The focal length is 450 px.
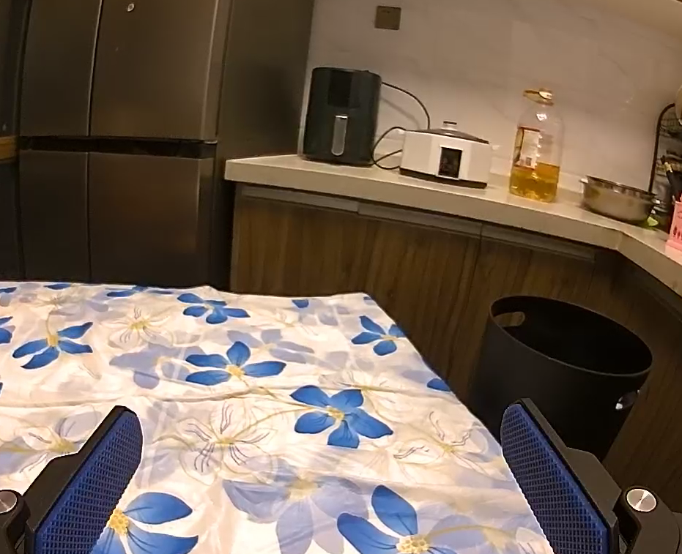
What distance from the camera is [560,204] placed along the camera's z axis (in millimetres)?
1223

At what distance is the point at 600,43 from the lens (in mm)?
1231

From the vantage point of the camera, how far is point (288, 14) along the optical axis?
120.6 cm

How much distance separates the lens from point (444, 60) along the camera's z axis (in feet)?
4.54

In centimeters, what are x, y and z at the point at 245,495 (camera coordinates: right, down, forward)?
(-6.7, 15.7, 28.8)

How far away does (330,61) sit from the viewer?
1.46m

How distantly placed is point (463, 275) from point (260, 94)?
0.73 m

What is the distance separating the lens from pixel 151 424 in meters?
0.33

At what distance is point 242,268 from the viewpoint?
1.15 m

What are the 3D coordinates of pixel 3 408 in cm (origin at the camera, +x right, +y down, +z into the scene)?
(-29.2, 11.4, 29.4)

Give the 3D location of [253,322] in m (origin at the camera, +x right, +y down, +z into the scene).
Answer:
(-0.114, 0.059, 0.573)

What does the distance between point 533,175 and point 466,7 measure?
65.6 cm

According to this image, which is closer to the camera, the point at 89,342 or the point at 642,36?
the point at 89,342

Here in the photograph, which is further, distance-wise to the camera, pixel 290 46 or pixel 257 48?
pixel 290 46

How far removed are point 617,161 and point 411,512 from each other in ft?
4.99

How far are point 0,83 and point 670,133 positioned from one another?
2.25 m

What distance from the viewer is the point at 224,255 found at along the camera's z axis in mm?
1138

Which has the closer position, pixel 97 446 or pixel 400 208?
pixel 97 446

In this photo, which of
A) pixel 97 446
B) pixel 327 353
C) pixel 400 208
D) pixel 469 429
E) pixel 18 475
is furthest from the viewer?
pixel 400 208

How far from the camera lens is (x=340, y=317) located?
2.118ft

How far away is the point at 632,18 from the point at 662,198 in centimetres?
65.9

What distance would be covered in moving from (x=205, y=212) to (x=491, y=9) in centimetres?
118.6

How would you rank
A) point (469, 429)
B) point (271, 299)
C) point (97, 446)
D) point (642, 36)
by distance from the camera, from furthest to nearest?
1. point (642, 36)
2. point (271, 299)
3. point (469, 429)
4. point (97, 446)
